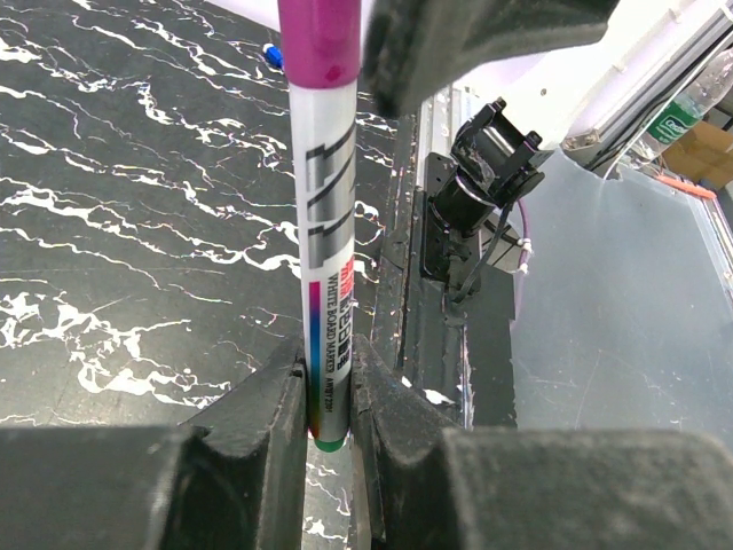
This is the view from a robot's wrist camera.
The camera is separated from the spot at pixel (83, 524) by 2.9 cm.
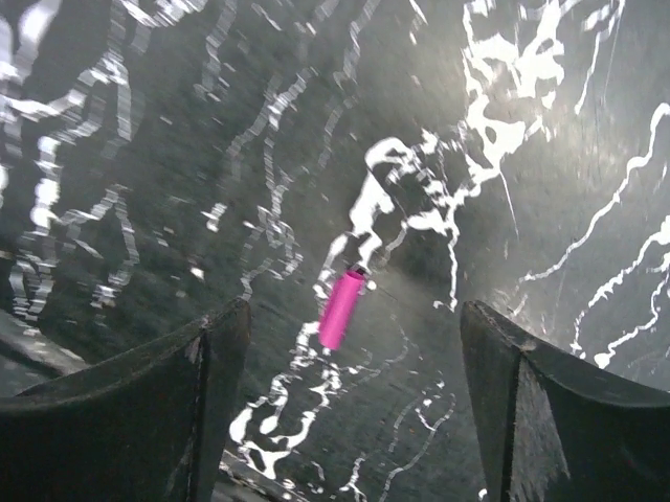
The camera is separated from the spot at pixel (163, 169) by 25.0 cm.
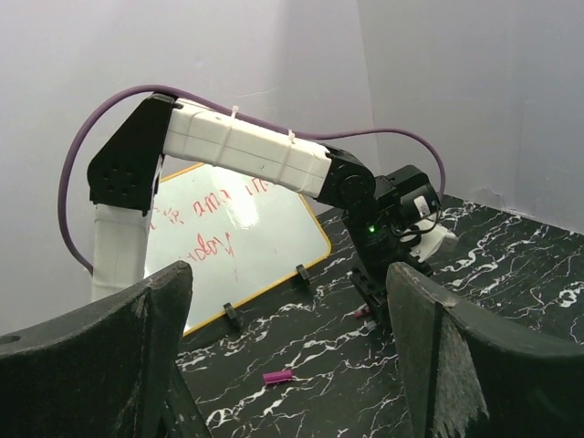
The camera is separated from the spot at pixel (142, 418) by 10.4 cm.
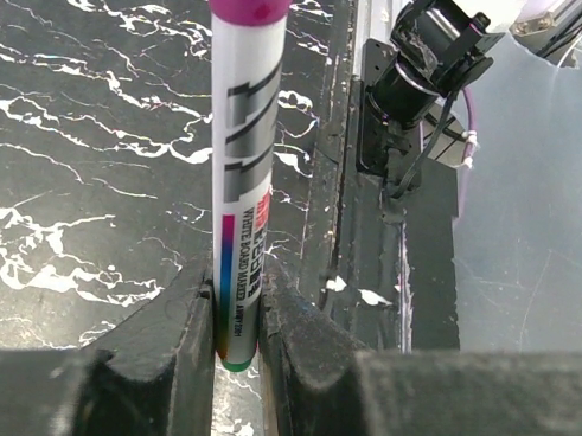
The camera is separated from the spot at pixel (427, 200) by 52.6 cm.
